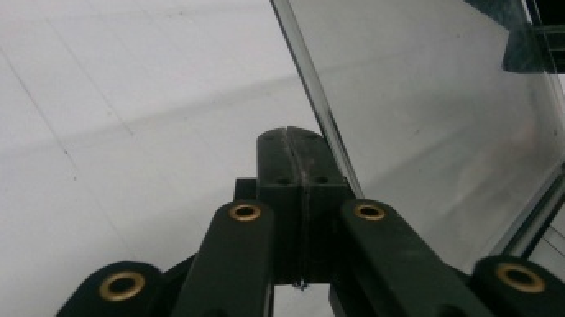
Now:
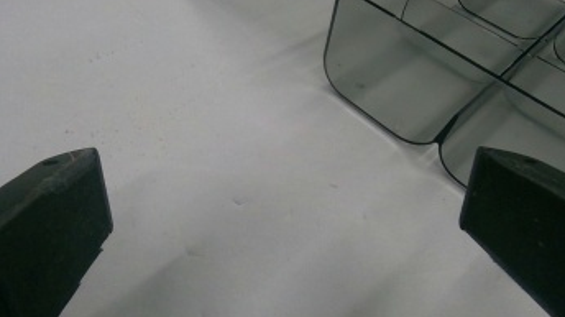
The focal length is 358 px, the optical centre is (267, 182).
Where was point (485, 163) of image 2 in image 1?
on the gripper
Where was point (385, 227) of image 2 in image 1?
out of view
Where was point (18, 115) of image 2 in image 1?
out of view
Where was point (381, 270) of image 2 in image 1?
out of view
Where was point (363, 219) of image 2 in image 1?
out of view
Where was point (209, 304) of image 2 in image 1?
out of view
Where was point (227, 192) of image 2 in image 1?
out of view
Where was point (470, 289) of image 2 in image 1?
out of view
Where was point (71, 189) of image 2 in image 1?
on the gripper
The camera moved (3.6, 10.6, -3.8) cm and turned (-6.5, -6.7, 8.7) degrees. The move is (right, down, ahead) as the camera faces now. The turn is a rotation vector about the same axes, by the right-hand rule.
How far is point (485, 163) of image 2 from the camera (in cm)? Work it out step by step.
Match in image 1: it moves with the camera, so can't triangulate
Depth by eye ≈ 6.7 cm
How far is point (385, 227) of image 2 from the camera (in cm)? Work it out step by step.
Match in image 1: out of view, so can't triangulate
Depth by eye ≈ 12.7 cm
